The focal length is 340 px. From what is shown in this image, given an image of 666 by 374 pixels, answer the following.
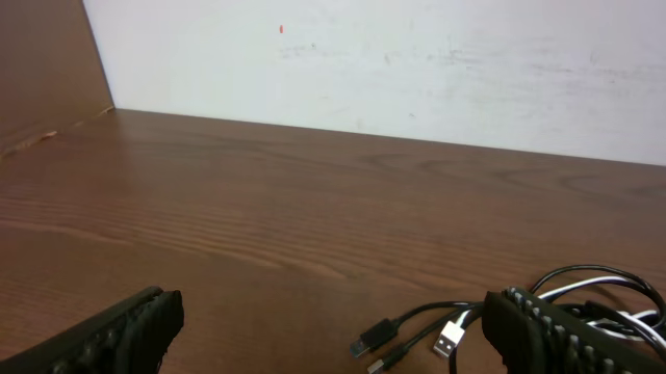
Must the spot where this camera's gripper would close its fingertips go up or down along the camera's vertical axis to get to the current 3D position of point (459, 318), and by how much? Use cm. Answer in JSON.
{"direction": "down", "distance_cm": 6.8}

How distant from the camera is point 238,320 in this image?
0.28 meters

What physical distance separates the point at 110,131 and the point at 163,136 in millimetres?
96

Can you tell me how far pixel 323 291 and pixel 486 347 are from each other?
0.460ft

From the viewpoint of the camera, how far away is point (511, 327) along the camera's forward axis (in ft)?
0.29

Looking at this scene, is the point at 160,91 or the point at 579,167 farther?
the point at 160,91

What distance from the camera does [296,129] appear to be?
2.007 ft

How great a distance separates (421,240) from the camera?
14.56 inches

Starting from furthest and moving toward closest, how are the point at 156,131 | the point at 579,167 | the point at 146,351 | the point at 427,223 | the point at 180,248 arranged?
the point at 156,131, the point at 579,167, the point at 427,223, the point at 180,248, the point at 146,351

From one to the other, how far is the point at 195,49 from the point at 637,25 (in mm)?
674

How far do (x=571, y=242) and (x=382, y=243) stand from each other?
21.7cm

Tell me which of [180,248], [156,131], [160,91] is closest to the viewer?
[180,248]

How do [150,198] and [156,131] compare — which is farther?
[156,131]

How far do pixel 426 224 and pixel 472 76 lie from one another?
0.28 m

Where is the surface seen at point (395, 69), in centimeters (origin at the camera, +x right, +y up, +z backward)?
(9.7, 19.1, -54.4)

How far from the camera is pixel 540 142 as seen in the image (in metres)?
0.57

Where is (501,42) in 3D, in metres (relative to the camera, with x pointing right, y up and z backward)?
(0.247, 0.217, -0.501)

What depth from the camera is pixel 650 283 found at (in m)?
0.33

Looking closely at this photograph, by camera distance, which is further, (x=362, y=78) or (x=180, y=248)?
(x=362, y=78)

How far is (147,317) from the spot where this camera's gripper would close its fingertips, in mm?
48

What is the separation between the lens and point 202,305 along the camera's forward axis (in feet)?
0.94

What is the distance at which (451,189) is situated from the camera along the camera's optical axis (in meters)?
0.46

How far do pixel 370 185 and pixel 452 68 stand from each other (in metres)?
0.24

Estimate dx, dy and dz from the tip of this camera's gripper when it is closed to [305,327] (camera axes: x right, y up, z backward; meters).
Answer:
(-0.023, -0.080, -0.178)

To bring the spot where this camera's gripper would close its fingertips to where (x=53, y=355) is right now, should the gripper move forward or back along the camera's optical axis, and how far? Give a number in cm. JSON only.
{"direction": "back", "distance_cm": 3.6}

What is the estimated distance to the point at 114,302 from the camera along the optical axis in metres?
0.28

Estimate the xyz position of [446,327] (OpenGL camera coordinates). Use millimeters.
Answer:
(83, -105, -251)
